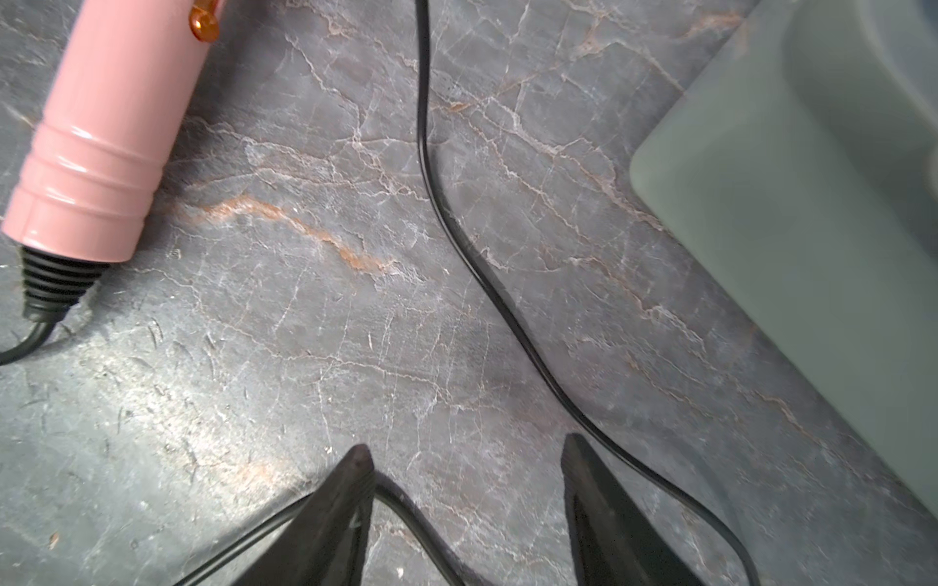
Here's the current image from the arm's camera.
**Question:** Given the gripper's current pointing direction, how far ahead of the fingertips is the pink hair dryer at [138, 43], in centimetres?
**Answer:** Approximately 8.0 centimetres

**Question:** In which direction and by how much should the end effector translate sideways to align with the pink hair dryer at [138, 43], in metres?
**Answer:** 0.119 metres left

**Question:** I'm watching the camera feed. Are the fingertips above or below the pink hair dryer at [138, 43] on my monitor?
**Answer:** Below

